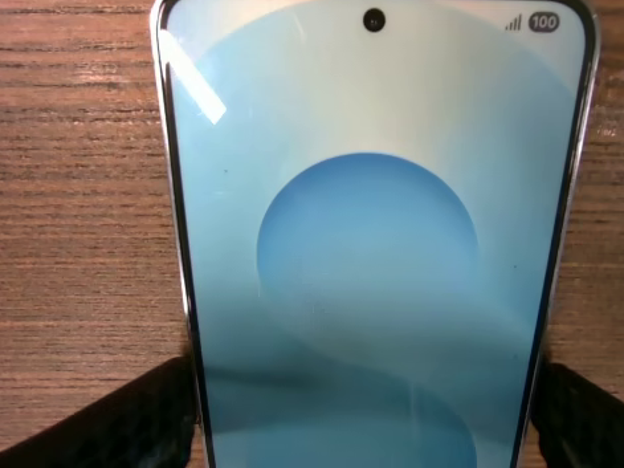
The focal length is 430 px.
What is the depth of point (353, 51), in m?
0.070
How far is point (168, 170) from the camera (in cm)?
7.7
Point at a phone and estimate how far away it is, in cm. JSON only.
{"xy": [375, 110], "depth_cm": 7.2}
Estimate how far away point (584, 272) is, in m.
0.089
